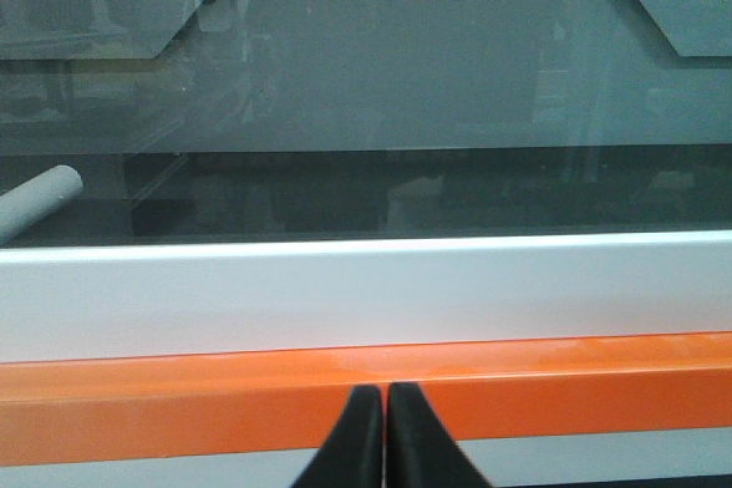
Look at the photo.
**left shift needed to align gripper with the orange bar at <67, 411>? True or false?**
True

**Teleop check — nudging the hand 2.3 centimetres forward, would it still be short of the orange bar at <67, 411>? True or false?**
True

